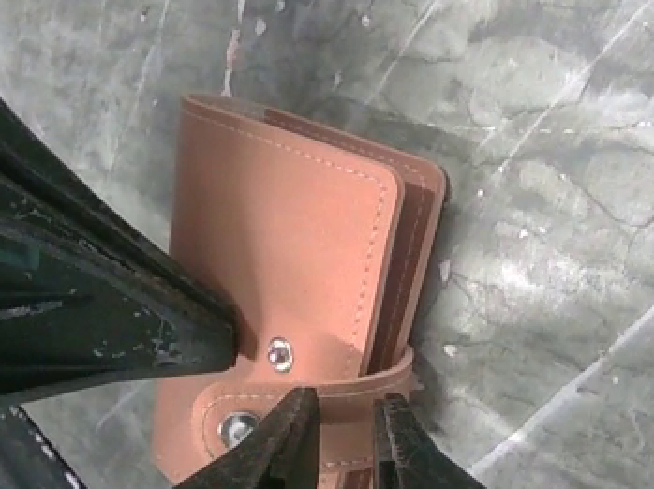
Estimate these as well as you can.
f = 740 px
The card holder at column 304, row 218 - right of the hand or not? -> no
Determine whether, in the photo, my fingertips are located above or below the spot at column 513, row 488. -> above
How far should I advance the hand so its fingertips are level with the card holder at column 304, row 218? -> 36 mm
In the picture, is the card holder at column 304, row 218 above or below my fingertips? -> above
